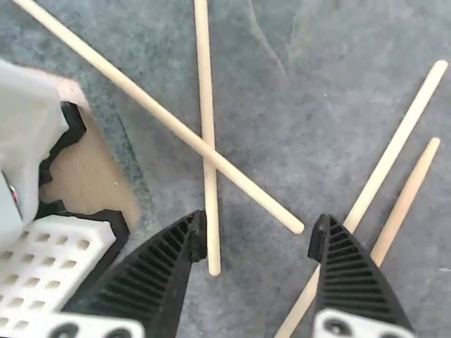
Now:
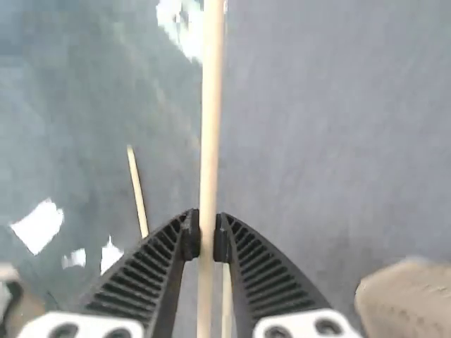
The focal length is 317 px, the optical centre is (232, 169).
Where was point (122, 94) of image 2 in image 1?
out of view
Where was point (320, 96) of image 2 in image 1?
out of view
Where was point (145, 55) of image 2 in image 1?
out of view
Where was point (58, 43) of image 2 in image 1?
out of view
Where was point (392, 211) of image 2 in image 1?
out of view
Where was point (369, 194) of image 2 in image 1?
out of view
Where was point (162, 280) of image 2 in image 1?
on the gripper
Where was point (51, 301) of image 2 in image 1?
[127, 168]
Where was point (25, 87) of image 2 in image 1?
out of view
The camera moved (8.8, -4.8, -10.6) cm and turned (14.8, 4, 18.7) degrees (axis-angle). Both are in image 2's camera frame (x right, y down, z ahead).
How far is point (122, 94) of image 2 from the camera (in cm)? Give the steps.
Same point in image 1: out of view, so can't triangulate
Estimated depth ≈ 28.0 cm
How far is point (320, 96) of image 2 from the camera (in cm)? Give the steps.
Same point in image 1: out of view, so can't triangulate
Estimated depth ≈ 28.8 cm
